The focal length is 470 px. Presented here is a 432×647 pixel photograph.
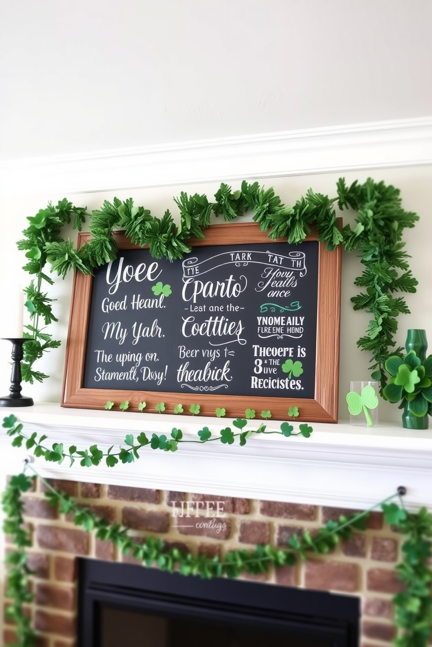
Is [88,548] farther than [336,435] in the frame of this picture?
Yes

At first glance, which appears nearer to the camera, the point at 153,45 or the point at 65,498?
the point at 153,45

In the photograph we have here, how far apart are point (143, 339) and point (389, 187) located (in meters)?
0.90

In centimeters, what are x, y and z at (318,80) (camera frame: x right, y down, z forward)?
(28, -65, 125)

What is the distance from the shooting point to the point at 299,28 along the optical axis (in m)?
1.07

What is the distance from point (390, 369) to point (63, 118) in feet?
4.10

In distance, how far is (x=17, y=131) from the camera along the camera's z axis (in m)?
1.58

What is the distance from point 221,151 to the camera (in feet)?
5.20

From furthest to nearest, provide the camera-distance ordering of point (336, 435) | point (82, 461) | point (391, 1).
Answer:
1. point (82, 461)
2. point (336, 435)
3. point (391, 1)

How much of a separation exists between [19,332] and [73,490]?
1.84ft

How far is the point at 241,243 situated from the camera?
1.52 meters

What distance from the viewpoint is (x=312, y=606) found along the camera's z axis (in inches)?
53.8

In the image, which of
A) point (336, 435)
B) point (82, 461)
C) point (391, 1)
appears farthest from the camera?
point (82, 461)

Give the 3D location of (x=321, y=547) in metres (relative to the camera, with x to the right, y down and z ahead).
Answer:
(0.30, 0.63, 1.32)

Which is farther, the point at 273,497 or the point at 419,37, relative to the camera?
the point at 273,497

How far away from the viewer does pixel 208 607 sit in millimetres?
1441

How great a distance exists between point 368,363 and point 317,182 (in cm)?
60

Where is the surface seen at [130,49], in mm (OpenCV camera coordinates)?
(-211, -675, 1151)

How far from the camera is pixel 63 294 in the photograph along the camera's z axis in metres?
1.72

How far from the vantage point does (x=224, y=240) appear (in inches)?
60.5

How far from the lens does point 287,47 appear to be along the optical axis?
113cm

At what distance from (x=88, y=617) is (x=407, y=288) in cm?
148

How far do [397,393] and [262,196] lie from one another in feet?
2.31
